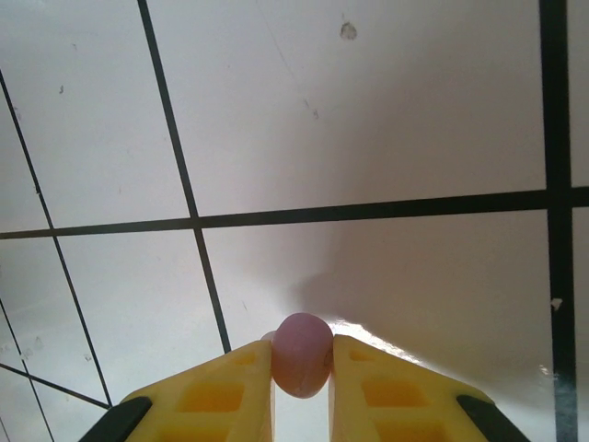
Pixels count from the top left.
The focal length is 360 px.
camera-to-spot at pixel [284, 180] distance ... 10 centimeters.
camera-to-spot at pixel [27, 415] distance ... 28 centimeters.
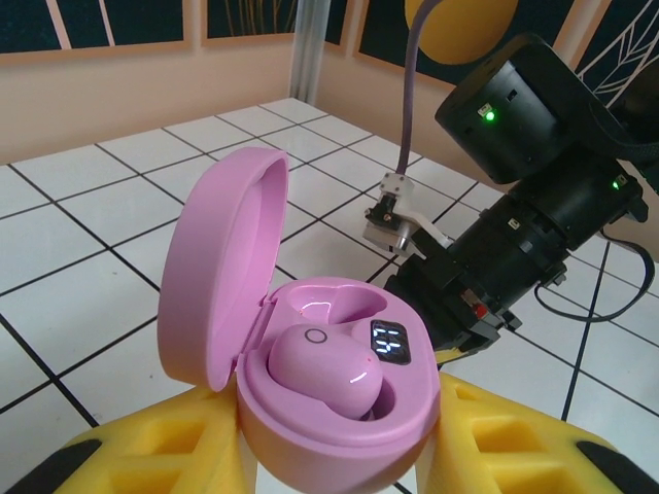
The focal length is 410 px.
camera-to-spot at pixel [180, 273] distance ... 6 centimeters.
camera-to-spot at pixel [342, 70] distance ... 78 centimeters.
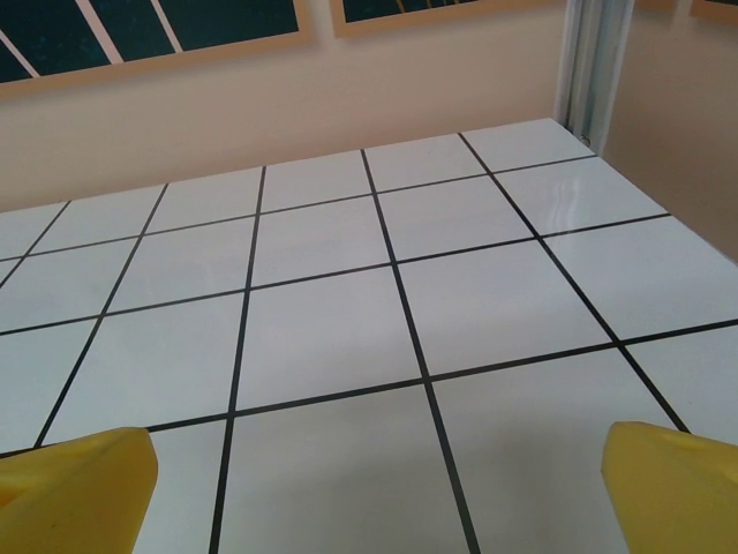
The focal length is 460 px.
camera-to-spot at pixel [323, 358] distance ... 25 centimeters.
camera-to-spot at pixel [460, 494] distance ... 18 centimeters.
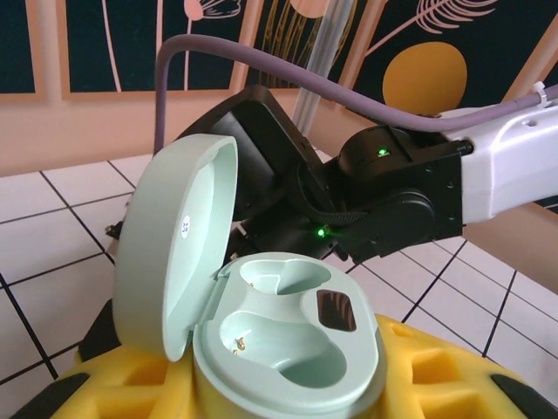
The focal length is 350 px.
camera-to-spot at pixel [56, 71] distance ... 46 centimeters.
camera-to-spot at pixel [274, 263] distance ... 10 centimeters.
